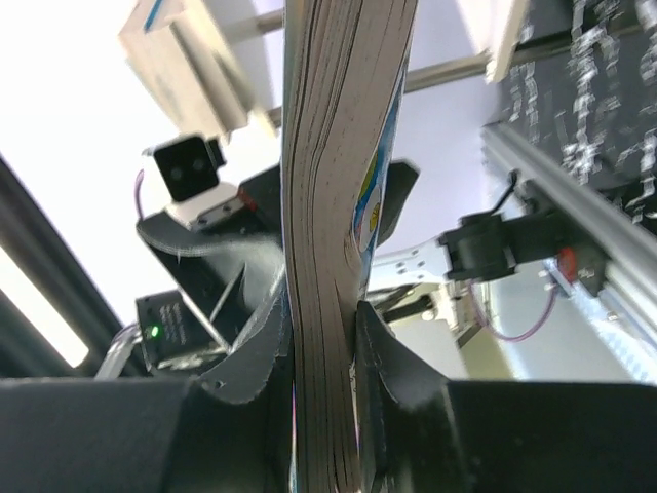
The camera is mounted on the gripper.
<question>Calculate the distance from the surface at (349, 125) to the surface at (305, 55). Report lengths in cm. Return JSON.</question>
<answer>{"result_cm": 2.0}</answer>
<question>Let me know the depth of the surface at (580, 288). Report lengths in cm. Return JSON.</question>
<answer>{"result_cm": 50.5}</answer>
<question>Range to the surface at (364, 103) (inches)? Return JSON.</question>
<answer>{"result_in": 4.1}</answer>
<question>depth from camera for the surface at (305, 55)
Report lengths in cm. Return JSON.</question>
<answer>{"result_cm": 9.7}</answer>
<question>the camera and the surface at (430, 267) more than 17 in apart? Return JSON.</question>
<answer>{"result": true}</answer>
